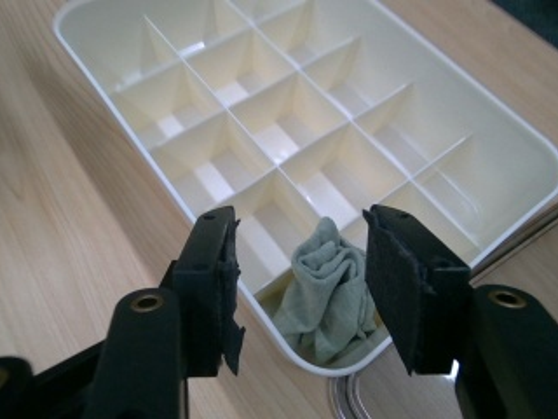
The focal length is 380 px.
> Which sits further from the lens, the spot at pixel (299, 379) or the spot at pixel (27, 30)?
Looking at the spot at pixel (27, 30) and the spot at pixel (299, 379), the one further back is the spot at pixel (27, 30).
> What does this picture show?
A black two-jawed gripper is positioned around a crumpled grey-green cloth in a corner compartment of a cream-coloured divided tray on a wood-grain surface.
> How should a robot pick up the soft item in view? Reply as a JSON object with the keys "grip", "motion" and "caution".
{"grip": "close the jaws on the raised, bunched part of the cloth", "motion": "lift it straight up until it clears the compartment", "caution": "avoid pinching or pushing the tray walls"}
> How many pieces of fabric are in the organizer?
There is one piece of fabric in it.
